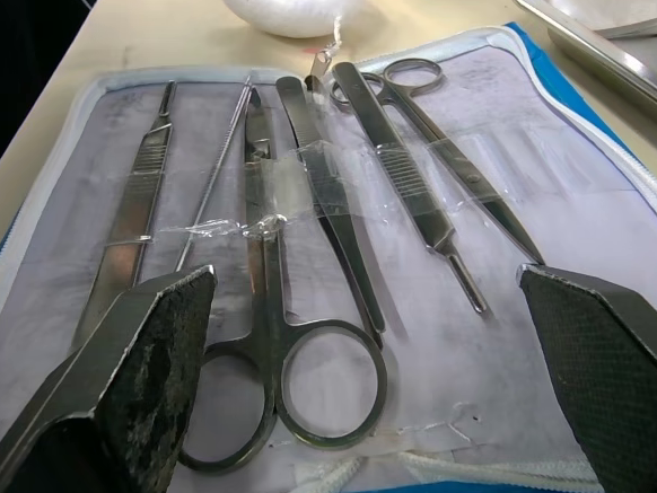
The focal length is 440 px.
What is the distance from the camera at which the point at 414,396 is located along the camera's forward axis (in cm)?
9.1

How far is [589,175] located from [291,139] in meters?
0.09

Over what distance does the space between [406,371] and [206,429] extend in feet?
0.14

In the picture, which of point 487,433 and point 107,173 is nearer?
point 487,433

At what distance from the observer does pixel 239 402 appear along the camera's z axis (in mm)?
91

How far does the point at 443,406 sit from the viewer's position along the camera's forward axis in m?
0.09

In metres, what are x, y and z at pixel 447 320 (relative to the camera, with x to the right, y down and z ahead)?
(0.028, 0.017, 0.103)

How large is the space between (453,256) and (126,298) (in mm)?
77

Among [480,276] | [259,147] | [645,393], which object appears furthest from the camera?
[259,147]

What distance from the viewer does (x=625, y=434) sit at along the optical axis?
0.216 ft

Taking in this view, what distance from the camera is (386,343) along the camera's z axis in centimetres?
9.9

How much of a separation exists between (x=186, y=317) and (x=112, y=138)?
0.306ft

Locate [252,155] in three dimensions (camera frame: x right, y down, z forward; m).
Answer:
(-0.024, -0.029, 0.142)

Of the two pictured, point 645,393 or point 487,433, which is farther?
point 487,433

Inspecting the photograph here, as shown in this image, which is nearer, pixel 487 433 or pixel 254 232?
pixel 487 433

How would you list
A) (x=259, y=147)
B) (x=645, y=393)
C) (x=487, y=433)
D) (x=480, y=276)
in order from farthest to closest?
(x=259, y=147) → (x=480, y=276) → (x=487, y=433) → (x=645, y=393)

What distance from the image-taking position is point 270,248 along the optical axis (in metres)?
0.12

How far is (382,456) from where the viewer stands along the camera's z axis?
0.272 ft

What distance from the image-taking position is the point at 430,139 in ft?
0.48

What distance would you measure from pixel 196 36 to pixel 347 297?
0.17 meters

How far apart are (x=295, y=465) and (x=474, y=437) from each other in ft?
0.12

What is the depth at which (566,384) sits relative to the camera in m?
0.08

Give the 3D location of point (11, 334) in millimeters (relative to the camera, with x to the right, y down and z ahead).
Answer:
(-70, 19, 96)
